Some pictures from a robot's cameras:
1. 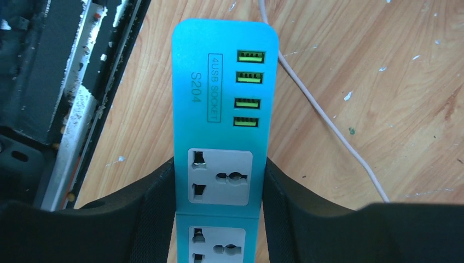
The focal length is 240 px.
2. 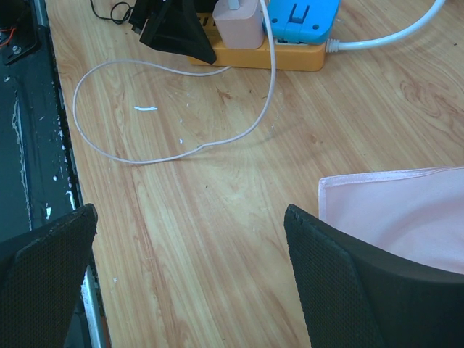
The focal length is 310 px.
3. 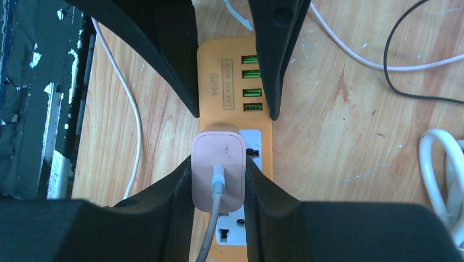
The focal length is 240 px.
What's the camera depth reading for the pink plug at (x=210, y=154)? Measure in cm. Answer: about 11.8 cm
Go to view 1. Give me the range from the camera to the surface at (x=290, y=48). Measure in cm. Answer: about 14.6 cm
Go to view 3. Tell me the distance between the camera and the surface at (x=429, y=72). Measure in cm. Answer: about 17.5 cm
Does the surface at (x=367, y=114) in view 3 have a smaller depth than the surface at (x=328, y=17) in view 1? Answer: no
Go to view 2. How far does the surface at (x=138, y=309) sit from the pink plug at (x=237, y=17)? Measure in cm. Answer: about 29.4 cm
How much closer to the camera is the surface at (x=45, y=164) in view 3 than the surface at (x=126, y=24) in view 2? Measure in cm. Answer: 22.9 cm
